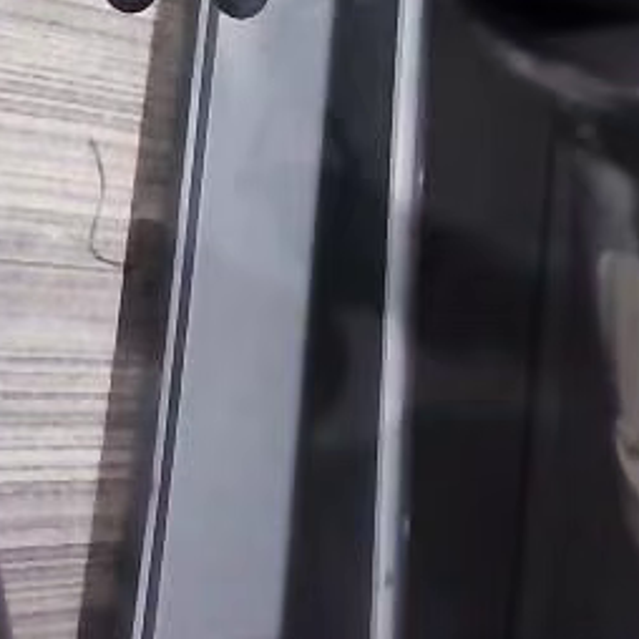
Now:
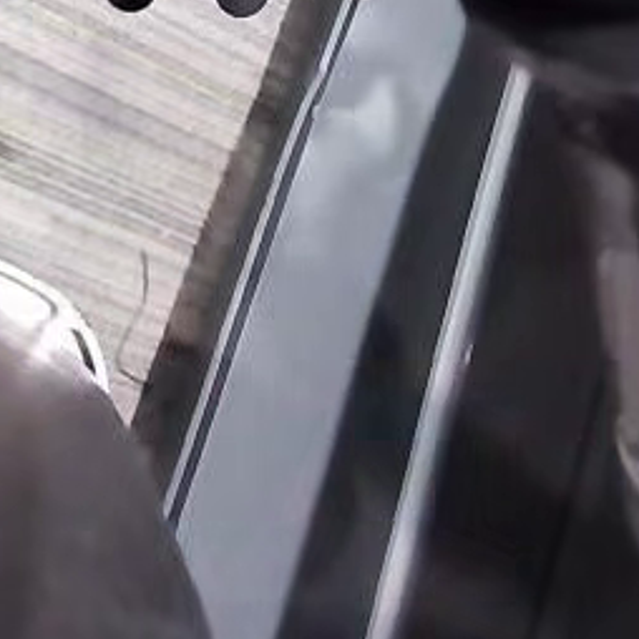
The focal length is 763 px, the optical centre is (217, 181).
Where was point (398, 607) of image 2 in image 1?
[401, 407]
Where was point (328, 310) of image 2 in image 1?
[280, 148]
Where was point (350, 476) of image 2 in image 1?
[335, 297]
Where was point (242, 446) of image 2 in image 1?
[226, 292]
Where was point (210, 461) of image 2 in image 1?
[198, 313]
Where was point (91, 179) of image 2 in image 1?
[19, 79]
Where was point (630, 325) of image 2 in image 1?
on the gripper
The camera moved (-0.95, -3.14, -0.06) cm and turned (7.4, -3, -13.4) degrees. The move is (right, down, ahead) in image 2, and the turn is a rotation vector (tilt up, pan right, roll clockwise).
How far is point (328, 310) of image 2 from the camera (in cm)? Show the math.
Match in image 1: (280, 148)
Lens distortion: small
Without the rotation = (280, 148) rotated by (-7.4, 3, 13.4) degrees = (315, 266)
Disparity in y = 266 - 310 = -44 px
Pixels from centre = 266 - 181 = 85 px
Depth = (focal length * move down - pixels from centre * move ahead) / disparity = (763 * (-3.14) - 85 * (-0.06)) / (-44) = (-2395.82 - (-5.1)) / (-44) = -2390.72 / (-44) = 54.3 cm
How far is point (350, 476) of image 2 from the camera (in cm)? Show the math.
Match in image 1: (335, 297)
Lens distortion: small
Without the rotation = (335, 297) rotated by (-7.4, 3, 13.4) degrees = (337, 431)
Disparity in y = 431 - 476 = -45 px
Pixels from centre = 431 - 181 = 250 px
Depth = (focal length * move down - pixels from centre * move ahead) / disparity = (763 * (-3.14) - 250 * (-0.06)) / (-45) = (-2395.82 - (-15)) / (-45) = -2380.82 / (-45) = 52.9 cm
